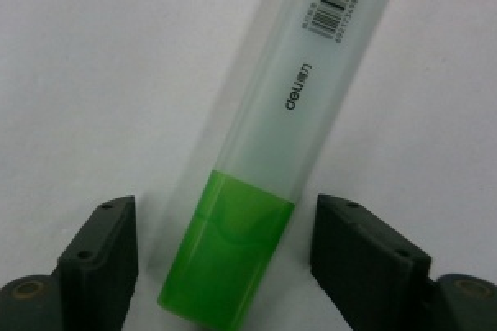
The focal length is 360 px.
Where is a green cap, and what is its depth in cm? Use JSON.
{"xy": [227, 246], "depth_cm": 9.6}
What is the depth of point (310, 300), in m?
0.108
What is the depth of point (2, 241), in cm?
11.2
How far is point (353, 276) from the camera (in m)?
0.077
